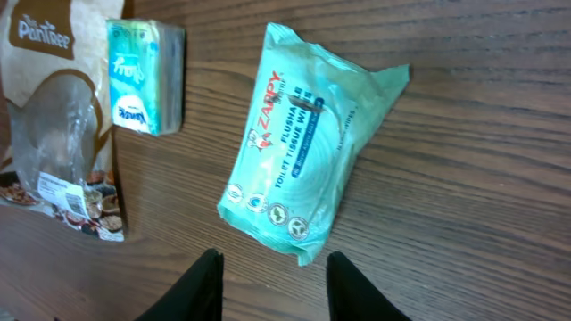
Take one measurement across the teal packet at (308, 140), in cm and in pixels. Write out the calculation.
True size ≈ 12.2 cm
Opposite edges: (274, 249), (336, 56)
Size in pixels = √((336 − 274)² + (249 − 56)²) = 203 px
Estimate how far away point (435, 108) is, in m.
0.147
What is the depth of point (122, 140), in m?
0.259
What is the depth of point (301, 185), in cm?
16.6
